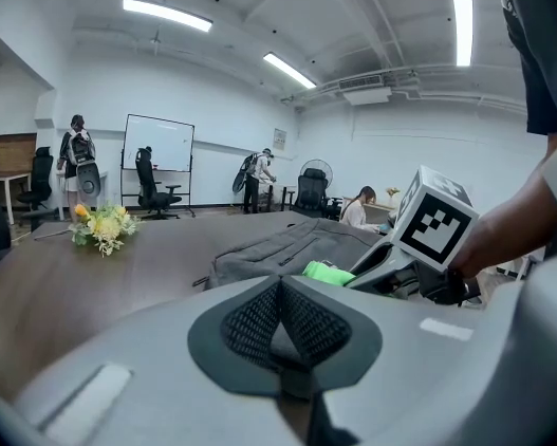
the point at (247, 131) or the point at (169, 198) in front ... the point at (169, 198)
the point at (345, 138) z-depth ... 3.24 m
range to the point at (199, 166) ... 2.90 m
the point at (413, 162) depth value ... 2.33 m
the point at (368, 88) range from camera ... 2.02 m
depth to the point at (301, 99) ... 3.20 m
